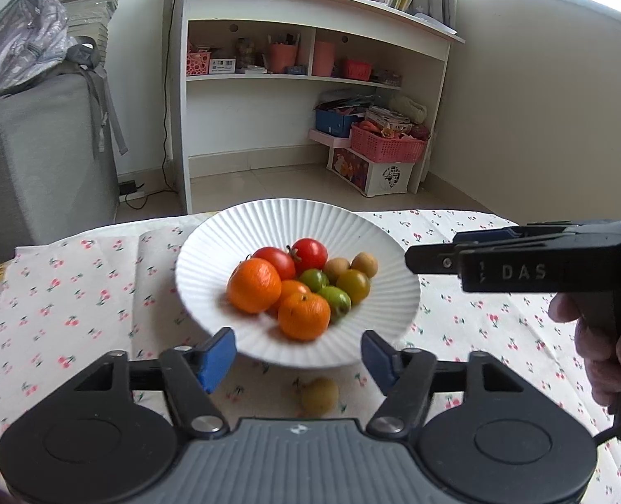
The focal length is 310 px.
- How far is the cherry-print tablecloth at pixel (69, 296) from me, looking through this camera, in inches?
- about 9.3 in
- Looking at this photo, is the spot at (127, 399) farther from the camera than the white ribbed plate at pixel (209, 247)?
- nope
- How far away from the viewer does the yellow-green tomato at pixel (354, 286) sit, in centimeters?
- about 25.3 cm
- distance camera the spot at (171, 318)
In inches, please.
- about 9.5 in
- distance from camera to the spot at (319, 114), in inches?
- about 50.8 in
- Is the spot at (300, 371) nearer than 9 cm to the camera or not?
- nope
